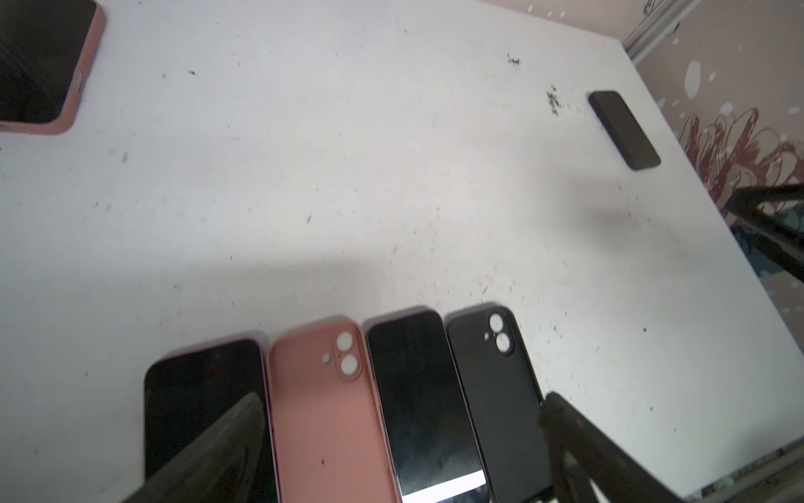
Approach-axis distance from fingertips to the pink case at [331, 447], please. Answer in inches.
About 2.4in.
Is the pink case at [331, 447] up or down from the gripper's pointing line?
It's down.
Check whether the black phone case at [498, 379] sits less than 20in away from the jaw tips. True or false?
True
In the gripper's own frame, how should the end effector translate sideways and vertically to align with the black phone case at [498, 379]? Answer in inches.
Move the gripper 3.6in right and 5.2in down.
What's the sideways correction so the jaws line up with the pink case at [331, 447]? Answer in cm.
I'd say 4.9cm left.
